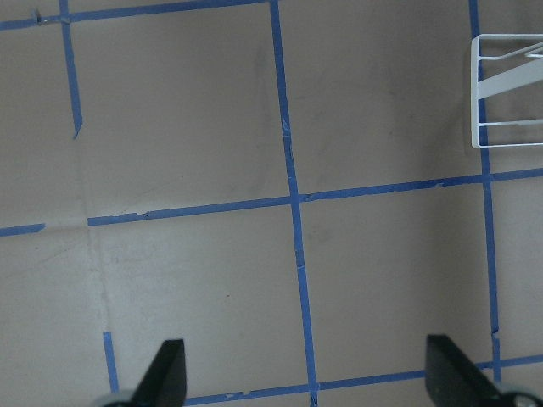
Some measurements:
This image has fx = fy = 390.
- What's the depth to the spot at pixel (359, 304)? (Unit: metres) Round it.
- 0.49 metres
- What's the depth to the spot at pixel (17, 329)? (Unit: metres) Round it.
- 0.48 metres
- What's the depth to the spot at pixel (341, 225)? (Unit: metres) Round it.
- 0.48 metres
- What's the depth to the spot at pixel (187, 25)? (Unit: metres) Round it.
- 0.46 metres
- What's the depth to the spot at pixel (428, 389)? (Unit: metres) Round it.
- 0.14 metres
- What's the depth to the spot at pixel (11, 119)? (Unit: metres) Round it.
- 0.46 metres
